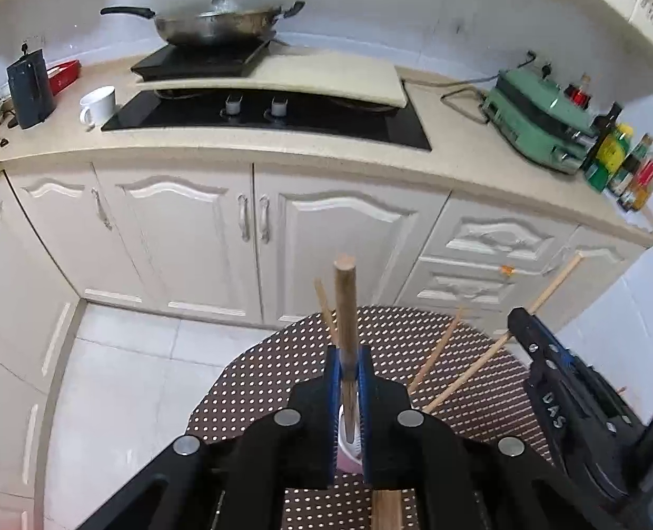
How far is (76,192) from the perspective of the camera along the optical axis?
625 mm

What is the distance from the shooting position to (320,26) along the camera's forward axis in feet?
2.667

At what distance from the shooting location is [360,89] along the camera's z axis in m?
0.597

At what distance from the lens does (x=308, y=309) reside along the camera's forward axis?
39.56 inches

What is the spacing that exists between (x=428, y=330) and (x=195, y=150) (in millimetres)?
515

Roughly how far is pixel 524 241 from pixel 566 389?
28.93 inches

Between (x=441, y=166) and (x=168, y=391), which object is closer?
(x=441, y=166)

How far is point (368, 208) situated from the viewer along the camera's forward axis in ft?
2.200

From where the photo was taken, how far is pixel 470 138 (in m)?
0.703

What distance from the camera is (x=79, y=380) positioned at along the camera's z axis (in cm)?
91.4

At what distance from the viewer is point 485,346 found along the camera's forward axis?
0.451 m

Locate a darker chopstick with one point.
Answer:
[346,319]

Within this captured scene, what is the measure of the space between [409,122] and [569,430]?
2.363ft

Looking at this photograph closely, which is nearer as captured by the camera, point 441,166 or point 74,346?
point 441,166

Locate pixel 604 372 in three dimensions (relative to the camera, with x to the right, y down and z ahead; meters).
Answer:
(0.980, 0.376, 0.788)

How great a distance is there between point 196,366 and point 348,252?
697mm

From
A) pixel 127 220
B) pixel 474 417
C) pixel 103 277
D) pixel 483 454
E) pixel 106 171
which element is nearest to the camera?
pixel 483 454

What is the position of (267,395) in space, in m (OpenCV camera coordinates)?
(-0.075, 0.161, 0.376)
